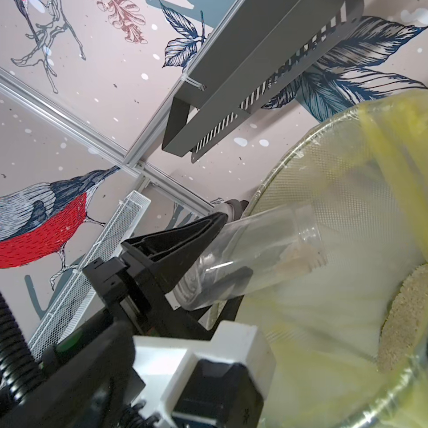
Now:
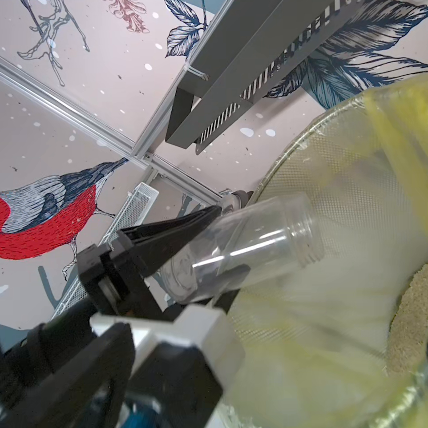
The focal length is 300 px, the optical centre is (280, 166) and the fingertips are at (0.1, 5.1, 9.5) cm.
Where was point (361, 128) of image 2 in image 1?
[355, 139]
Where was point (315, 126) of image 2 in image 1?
[311, 136]
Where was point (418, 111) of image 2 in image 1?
[409, 123]
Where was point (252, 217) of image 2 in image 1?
[260, 225]
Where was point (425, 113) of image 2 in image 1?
[415, 125]
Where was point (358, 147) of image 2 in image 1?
[351, 156]
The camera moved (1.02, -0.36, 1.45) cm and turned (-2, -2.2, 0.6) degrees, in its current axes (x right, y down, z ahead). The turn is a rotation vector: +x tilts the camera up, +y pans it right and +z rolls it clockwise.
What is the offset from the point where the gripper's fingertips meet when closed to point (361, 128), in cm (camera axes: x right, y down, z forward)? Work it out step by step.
Match in image 1: (355, 139)
Lens distortion: small
Corrected for the turn = (355, 139) rotated by (2, 2.2, -0.6) degrees = (367, 127)
Disparity in x = 367 - 361 = 6 px, too small to triangulate
Depth ~ 30.1 cm
Right of the camera ~ 8.1 cm
Down from the camera ~ -3.5 cm
Offset = (right, down, depth) - fingertips = (8.1, -3.5, 30.1) - (0.1, 5.1, 9.5) = (8.0, -8.6, 20.6) cm
Between the fingers? no
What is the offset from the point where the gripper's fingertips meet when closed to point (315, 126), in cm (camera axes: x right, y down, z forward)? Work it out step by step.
Match in image 1: (311, 136)
Lens distortion: small
Corrected for the turn = (311, 136) rotated by (2, 2.2, -0.6) degrees = (322, 125)
Disparity in x = 322 - 315 = 7 px, too small to triangulate
Depth ~ 32.4 cm
Right of the camera ~ 3.8 cm
Down from the camera ~ -4.0 cm
Offset = (right, down, depth) - fingertips = (3.8, -4.0, 32.4) - (0.1, 5.1, 9.5) = (3.7, -9.1, 22.9) cm
Between the fingers? no
